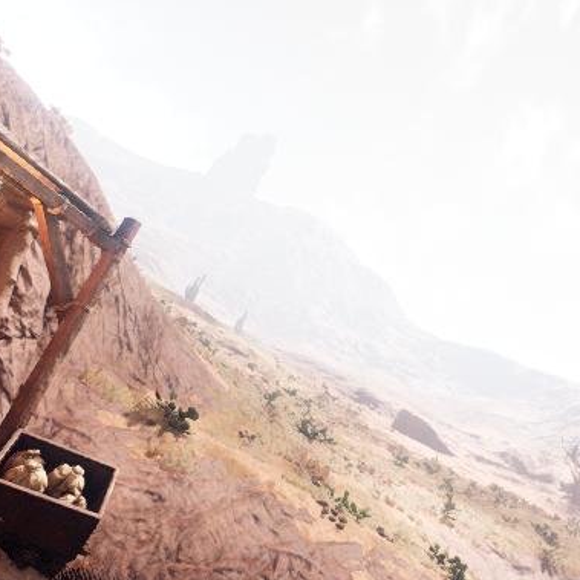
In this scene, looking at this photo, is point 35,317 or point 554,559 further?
point 554,559

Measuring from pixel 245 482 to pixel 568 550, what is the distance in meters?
18.8

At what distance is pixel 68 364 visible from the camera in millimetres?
10388

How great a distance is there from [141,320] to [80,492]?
588cm

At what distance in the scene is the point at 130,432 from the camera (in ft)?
32.5

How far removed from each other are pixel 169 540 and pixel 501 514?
2080cm

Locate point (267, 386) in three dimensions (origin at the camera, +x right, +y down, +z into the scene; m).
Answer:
(-1.17, 6.03, 32.89)

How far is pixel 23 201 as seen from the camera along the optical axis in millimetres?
9050

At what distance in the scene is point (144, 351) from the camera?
1273cm

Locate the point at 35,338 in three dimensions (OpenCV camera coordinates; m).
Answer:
(-4.52, 0.82, 9.88)

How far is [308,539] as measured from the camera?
845 cm

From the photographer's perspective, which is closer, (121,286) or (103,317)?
(103,317)

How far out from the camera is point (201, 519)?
8283 mm

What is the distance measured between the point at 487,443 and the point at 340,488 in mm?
57936

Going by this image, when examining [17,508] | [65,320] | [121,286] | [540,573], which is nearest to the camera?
[17,508]

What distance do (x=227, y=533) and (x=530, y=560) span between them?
15.1m

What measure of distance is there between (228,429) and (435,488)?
13621 mm

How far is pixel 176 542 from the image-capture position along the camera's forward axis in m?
7.88

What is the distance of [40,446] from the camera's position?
25.4ft

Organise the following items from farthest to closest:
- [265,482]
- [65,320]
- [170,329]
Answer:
[170,329] > [265,482] > [65,320]

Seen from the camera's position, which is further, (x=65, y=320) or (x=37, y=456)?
(x=65, y=320)

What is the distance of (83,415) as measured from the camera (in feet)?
31.9

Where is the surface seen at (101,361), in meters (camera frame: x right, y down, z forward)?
(-3.85, 1.44, 11.28)
